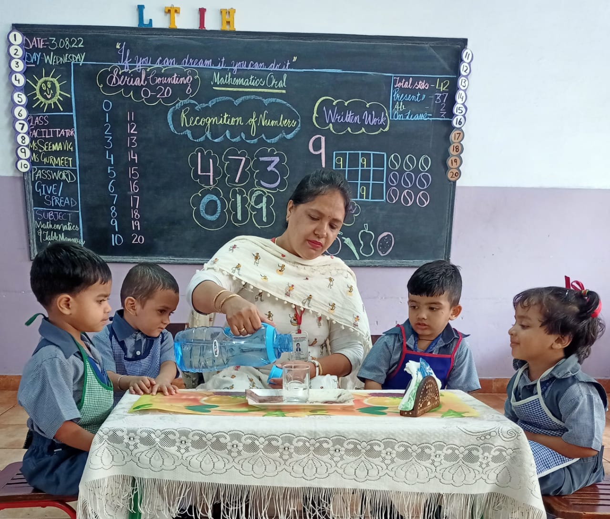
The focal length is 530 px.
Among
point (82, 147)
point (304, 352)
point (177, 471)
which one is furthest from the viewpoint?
point (82, 147)

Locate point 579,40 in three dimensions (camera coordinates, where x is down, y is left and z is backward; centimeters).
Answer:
(-148, -186, -361)

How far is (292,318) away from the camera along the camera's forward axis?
1942 millimetres

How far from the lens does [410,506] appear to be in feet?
3.82

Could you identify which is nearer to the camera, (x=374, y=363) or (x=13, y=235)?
(x=374, y=363)

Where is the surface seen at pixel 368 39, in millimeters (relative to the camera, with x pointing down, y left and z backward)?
(-1444, -415, -3502)

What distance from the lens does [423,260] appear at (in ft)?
12.1

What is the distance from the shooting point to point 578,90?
12.0 feet

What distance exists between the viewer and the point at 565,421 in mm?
1484

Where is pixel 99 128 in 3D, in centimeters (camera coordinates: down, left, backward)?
(-85, 134, -348)

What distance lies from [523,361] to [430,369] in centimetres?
52

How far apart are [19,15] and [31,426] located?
299cm

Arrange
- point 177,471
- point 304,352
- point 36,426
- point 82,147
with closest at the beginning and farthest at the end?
point 177,471 → point 36,426 → point 304,352 → point 82,147

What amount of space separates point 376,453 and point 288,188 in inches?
104

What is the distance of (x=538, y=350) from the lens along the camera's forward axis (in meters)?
1.62

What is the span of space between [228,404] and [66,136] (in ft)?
9.22

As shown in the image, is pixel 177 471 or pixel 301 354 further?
pixel 301 354

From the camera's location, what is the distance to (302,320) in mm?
1950

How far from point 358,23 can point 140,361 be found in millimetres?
2696

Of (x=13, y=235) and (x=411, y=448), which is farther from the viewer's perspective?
(x=13, y=235)

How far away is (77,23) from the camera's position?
339 cm

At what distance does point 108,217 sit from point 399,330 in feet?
7.91

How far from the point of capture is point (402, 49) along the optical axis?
3527mm
